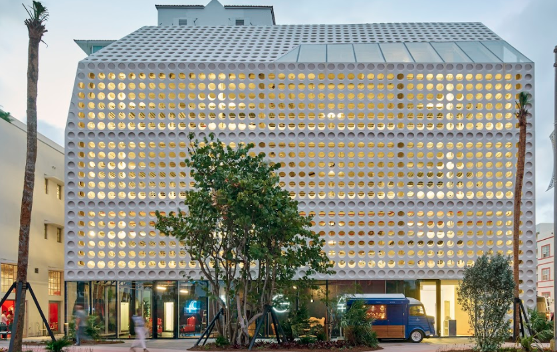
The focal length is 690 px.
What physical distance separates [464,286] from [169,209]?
16.3 meters

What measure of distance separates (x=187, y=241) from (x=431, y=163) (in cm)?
1385

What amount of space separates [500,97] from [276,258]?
627 inches

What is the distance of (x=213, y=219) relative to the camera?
25.8 metres

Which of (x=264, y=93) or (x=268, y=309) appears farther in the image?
(x=264, y=93)

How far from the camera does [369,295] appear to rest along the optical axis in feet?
106

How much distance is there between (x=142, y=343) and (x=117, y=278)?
10.0m

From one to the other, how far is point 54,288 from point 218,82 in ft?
58.8

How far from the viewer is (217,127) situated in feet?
115

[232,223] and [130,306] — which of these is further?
[130,306]

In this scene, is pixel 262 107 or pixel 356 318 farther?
pixel 262 107

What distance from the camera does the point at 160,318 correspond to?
118ft

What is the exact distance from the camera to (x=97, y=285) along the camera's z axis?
3526 cm

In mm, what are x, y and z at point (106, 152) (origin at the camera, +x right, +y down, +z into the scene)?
(-8578, -1177, 34677)

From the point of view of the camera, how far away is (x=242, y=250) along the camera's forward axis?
26319 mm

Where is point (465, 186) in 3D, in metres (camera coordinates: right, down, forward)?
(9.27, 0.54, 34.29)

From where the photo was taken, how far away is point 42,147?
42002 millimetres

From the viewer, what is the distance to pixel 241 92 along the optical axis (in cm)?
3520

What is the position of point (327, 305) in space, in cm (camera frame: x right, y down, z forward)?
(198, 526, 2823)

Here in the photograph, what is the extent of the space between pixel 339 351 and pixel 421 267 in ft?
33.9

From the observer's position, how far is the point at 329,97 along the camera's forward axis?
35.0 metres
